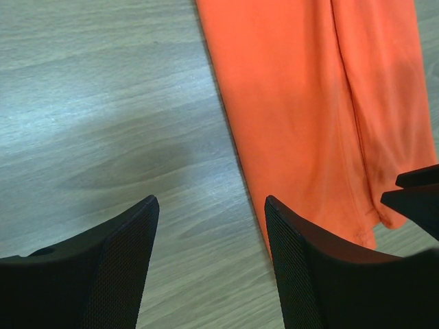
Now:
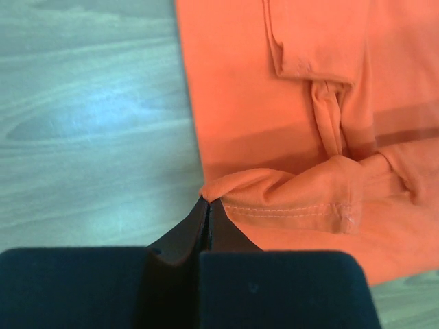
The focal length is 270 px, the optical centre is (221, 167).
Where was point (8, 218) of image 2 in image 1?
out of view
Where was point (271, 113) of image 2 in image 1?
out of view
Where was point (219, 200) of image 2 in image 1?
on the gripper
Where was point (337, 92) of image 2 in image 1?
out of view
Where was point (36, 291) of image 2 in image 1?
on the gripper
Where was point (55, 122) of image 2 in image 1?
out of view
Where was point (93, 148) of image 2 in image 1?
out of view
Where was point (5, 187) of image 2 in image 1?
out of view
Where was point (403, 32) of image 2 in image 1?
out of view
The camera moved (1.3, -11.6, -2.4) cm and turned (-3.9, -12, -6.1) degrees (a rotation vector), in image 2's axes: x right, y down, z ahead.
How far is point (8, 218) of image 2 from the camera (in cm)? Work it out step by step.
Same point in image 1: out of view, so can't triangulate
Depth ≈ 20.0 cm
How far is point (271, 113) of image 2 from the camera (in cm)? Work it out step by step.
Same point in image 1: out of view, so can't triangulate
Depth ≈ 19.6 cm
